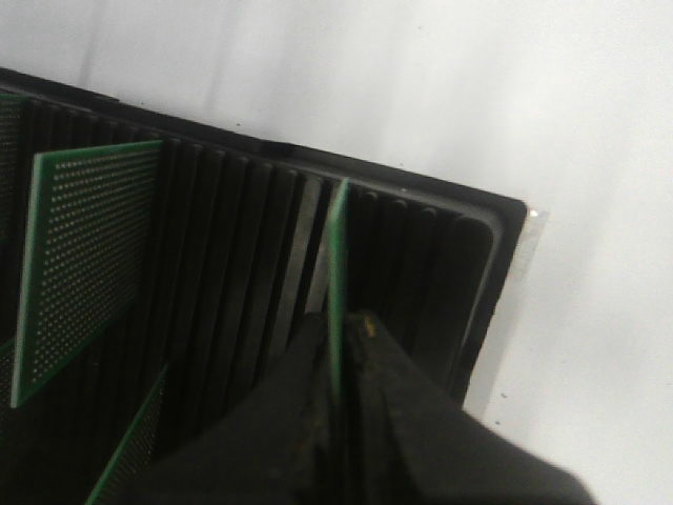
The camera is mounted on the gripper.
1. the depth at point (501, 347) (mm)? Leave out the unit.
181
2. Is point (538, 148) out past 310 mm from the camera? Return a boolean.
false
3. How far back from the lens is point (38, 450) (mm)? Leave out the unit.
207
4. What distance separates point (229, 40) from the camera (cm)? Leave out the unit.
21.7
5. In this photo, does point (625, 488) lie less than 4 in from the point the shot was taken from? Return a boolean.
false
